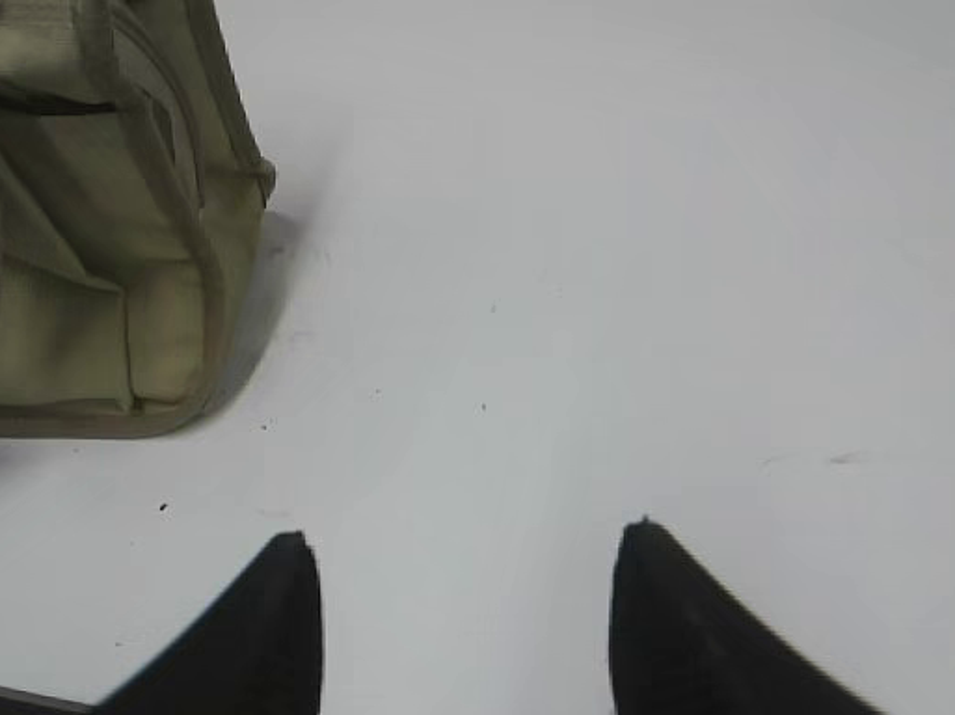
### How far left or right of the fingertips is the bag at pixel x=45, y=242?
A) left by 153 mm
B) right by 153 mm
A

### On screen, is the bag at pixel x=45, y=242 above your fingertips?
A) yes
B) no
A

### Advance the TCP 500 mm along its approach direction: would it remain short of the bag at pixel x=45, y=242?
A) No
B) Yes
A

